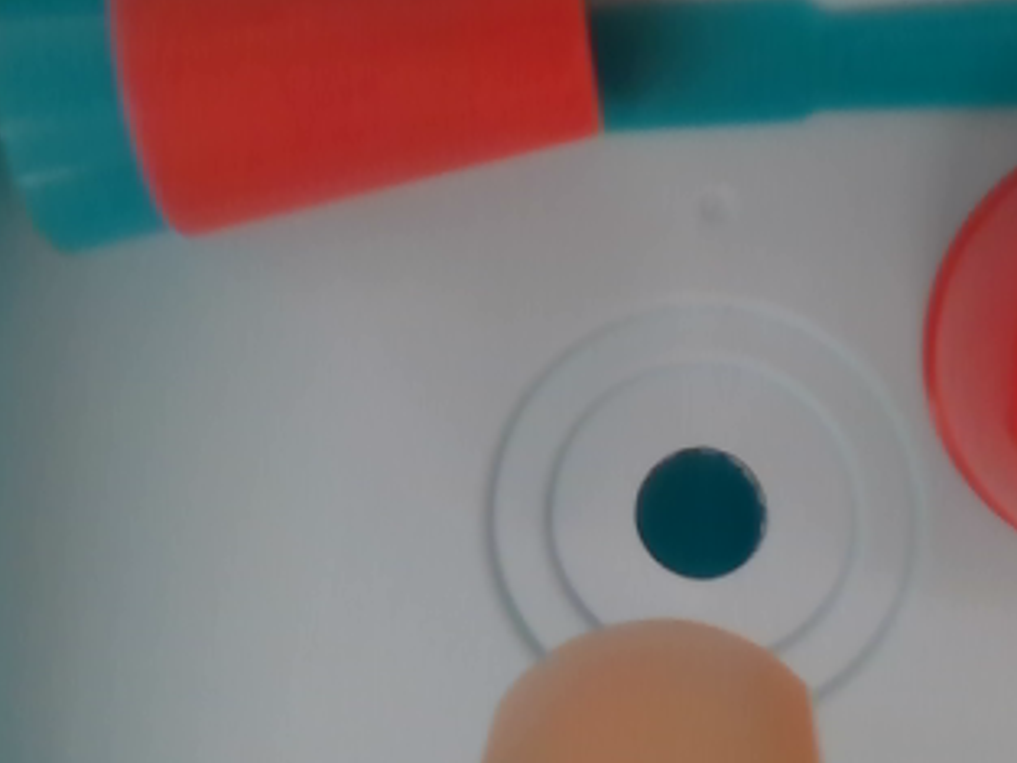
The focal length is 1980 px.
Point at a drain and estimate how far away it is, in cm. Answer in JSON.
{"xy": [703, 511], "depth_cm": 27.2}
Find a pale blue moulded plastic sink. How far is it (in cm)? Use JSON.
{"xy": [79, 689], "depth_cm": 27.2}
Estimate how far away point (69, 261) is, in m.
0.27
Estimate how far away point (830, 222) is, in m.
0.27
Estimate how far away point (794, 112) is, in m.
0.26
